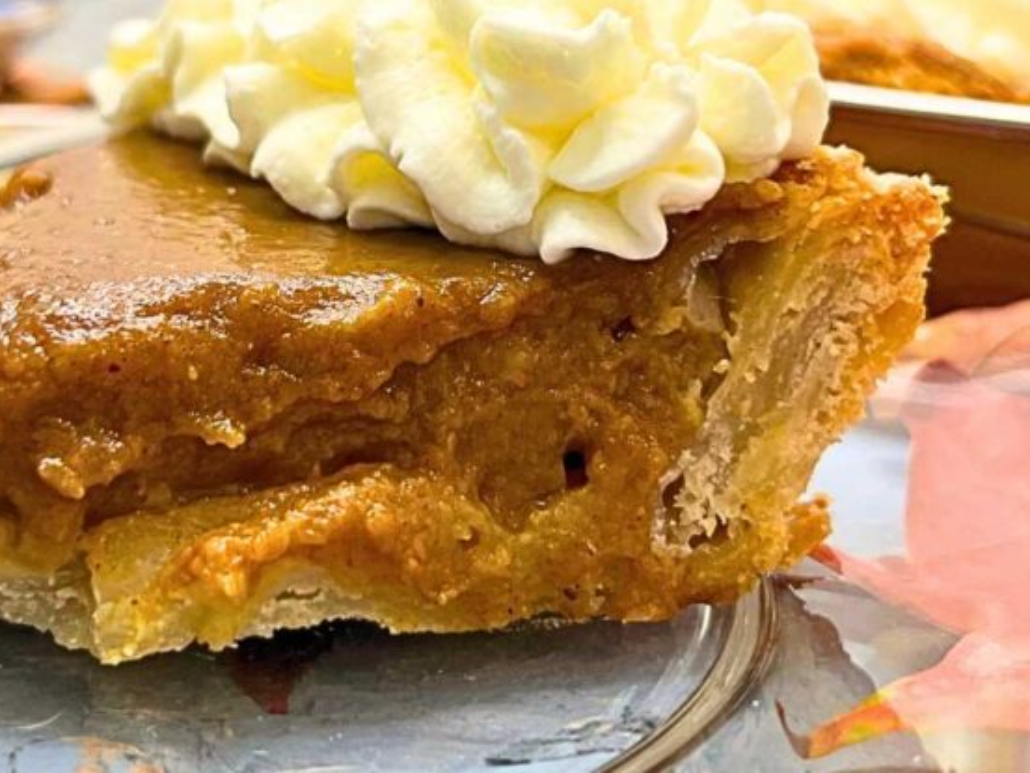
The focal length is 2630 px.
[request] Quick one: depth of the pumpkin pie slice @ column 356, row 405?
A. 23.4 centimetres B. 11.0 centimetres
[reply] A. 23.4 centimetres
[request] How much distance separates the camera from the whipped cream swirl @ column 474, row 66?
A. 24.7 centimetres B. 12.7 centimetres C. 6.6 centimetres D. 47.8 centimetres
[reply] A. 24.7 centimetres
